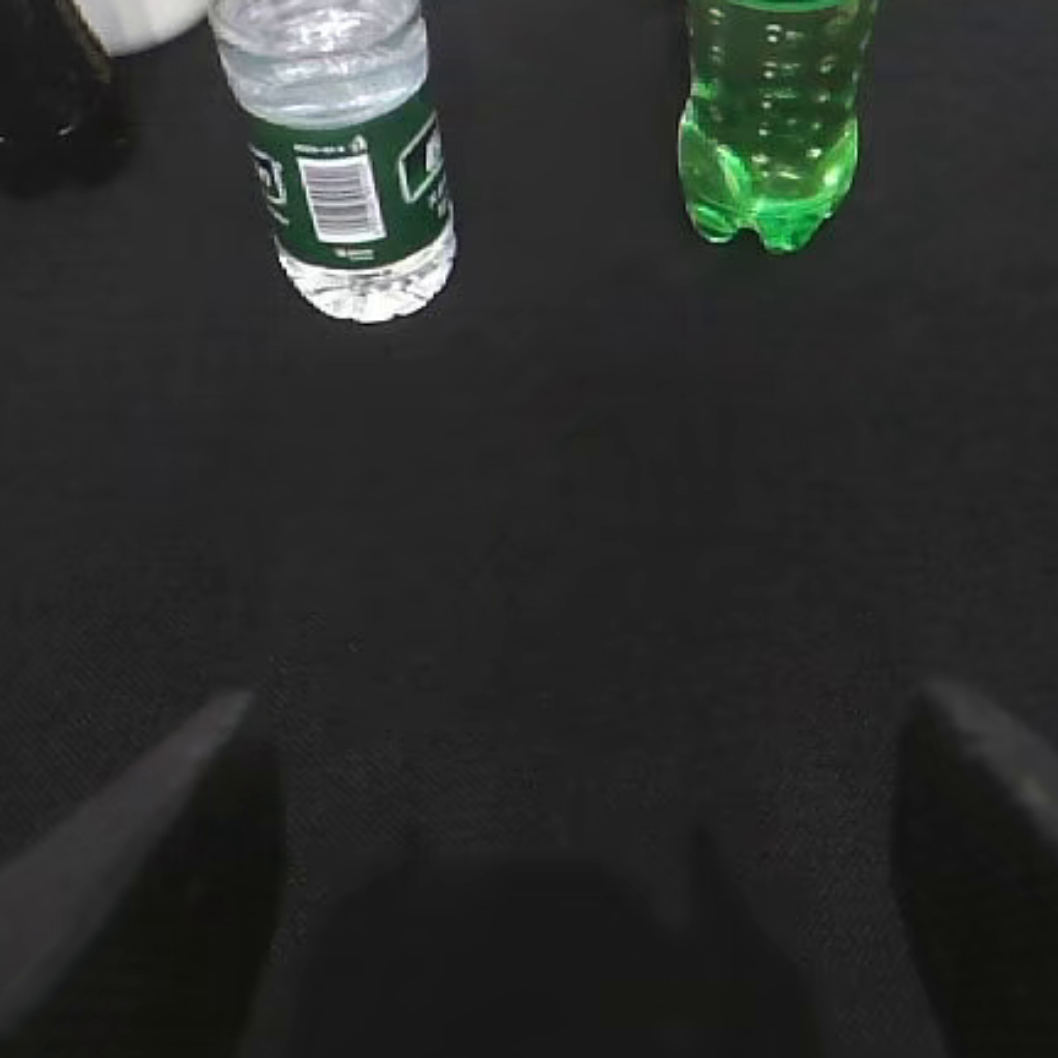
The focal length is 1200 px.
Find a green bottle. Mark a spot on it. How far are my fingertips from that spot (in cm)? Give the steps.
Where the fingertips would meet: pixel (593, 780), depth ≈ 12.1 cm
Green bottle: pixel (777, 111), depth ≈ 36.7 cm
Ahead = object depth - fingertip depth = 36.7 - 12.1 = 24.6 cm
Right of the fingertips ≈ 5.4 cm
Down from the fingertips ≈ -15.2 cm
Straight-line distance = √(ahead² + right² + down²) = √(24.6² + 5.4² + (-15.2)²) = 29.4 cm
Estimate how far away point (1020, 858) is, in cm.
9.2
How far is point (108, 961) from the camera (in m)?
0.08
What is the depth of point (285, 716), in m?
0.30
